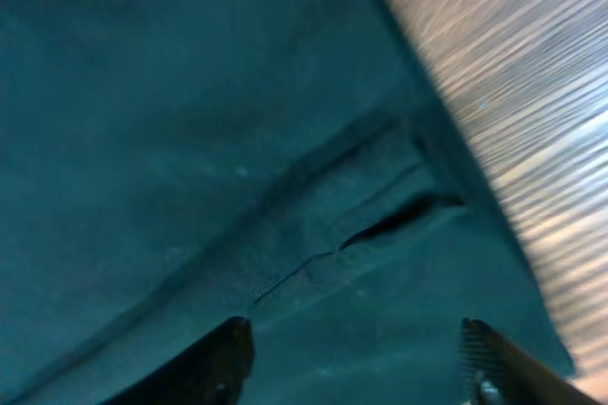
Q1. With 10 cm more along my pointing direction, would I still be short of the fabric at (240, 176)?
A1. Nope

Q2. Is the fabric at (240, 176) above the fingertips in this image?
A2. Yep

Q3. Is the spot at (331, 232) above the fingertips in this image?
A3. Yep

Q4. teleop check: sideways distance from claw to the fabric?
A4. 4.9 cm left

